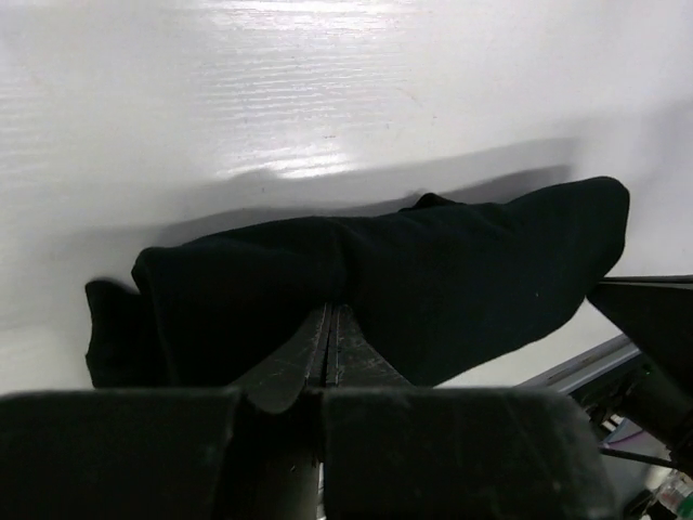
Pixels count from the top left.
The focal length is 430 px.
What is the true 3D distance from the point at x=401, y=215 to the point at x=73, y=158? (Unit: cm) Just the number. 11.9
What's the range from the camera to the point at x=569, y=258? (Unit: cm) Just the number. 21.6
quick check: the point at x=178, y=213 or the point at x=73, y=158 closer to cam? point at x=73, y=158
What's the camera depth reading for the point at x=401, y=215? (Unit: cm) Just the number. 17.9
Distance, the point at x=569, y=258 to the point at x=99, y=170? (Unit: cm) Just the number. 21.1
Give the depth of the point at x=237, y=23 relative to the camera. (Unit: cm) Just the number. 13.8
